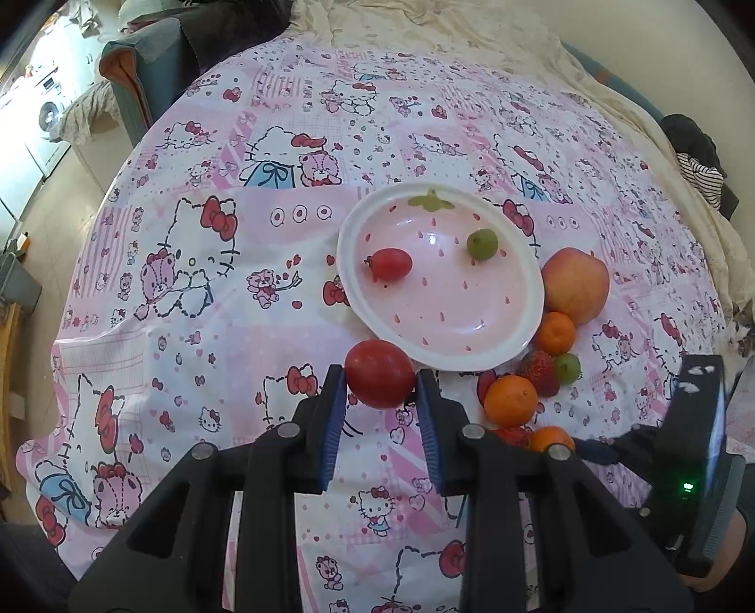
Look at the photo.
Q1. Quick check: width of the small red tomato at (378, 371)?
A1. 3.1cm

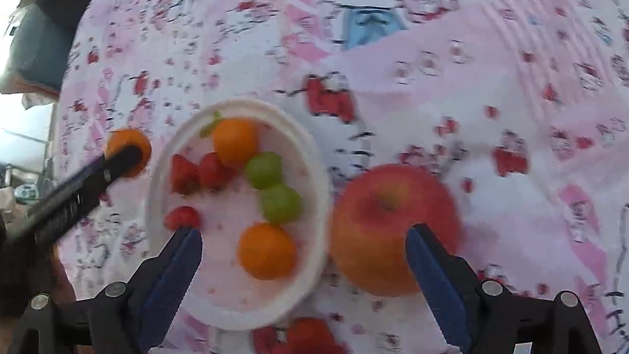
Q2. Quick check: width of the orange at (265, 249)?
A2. 4.3cm

